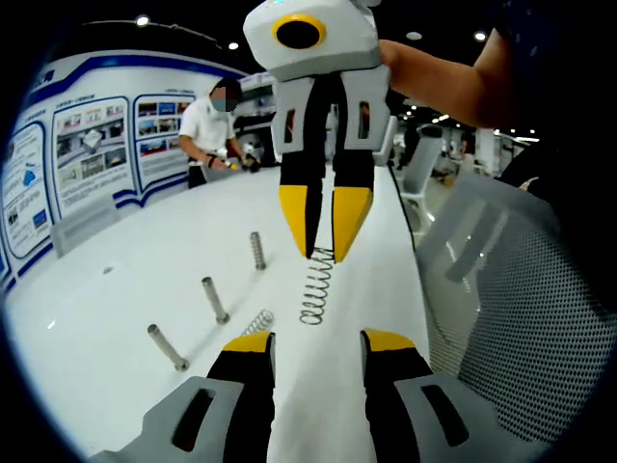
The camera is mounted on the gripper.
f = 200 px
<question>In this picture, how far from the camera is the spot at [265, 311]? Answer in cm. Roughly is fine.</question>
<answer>The camera is 21 cm from the spot at [265, 311].</answer>
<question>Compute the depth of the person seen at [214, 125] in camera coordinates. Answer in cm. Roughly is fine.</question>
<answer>Depth: 125 cm.</answer>
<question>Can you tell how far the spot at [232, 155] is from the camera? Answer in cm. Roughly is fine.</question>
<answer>It's 151 cm away.</answer>
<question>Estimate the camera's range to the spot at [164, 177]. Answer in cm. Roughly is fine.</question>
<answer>181 cm from the camera.</answer>
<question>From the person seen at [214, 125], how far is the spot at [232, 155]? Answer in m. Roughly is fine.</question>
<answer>That's roughly 0.32 m.</answer>
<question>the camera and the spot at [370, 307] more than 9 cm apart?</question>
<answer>Yes</answer>
